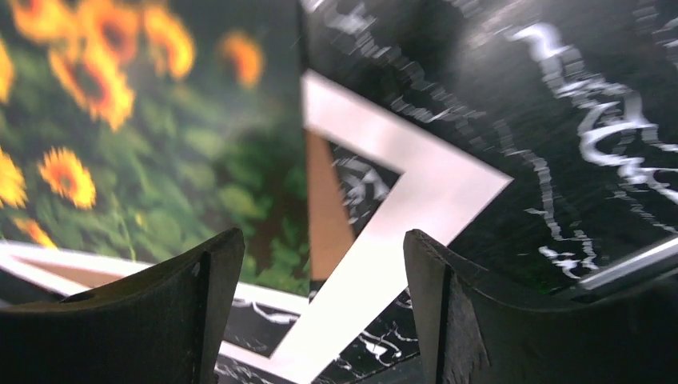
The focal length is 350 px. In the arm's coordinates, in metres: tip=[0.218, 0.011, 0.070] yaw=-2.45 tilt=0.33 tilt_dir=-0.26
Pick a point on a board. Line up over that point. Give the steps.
Board: at (324, 214)
Going straight down, the gripper lands at: (344, 167)
Offset right in the picture ≈ -0.012 m
Offset up in the picture ≈ -0.035 m
Picture right, in the arm's axes = (cos(yaw), sin(yaw)) = (cos(-2.45), sin(-2.45)) = (-0.770, -0.638)
Picture up, in the arm's axes = (-sin(yaw), cos(yaw)) = (0.638, -0.770)
Move = offset right × picture right + offset up × picture up = -0.012 × (-0.770, -0.638) + (-0.035) × (0.638, -0.770) = (-0.013, 0.035) m
Target = tip + move = (0.218, 0.011) + (-0.013, 0.035) = (0.205, 0.046) m
Length of the move = √((-0.013)² + 0.035²) = 0.037 m
Already lined up (within 0.02 m)? 0.037 ≥ 0.02, so no
